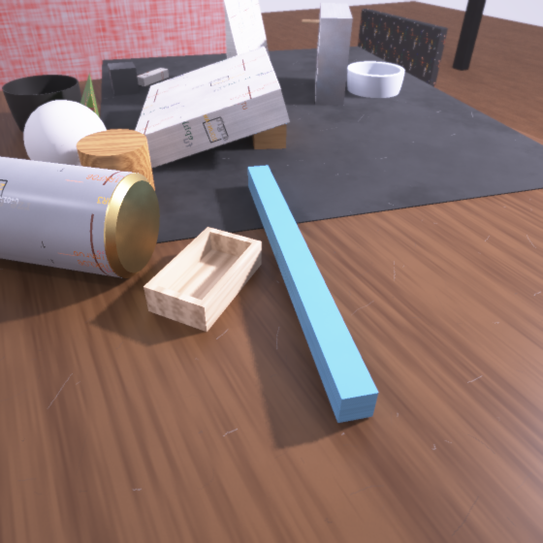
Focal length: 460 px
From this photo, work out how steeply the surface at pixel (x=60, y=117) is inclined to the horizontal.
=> around 35°
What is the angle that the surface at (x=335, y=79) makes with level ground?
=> around 90°
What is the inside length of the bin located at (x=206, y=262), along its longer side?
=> around 6 centimetres
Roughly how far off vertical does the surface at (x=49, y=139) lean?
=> around 26°
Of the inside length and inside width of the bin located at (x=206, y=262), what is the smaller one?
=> around 3 centimetres
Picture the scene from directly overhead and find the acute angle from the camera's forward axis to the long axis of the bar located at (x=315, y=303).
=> around 13°
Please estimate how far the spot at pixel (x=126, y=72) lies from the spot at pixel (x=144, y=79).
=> around 4 centimetres
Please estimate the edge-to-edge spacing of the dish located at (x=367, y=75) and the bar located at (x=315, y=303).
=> around 28 centimetres
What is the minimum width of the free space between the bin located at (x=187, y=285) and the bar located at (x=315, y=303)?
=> around 1 centimetre
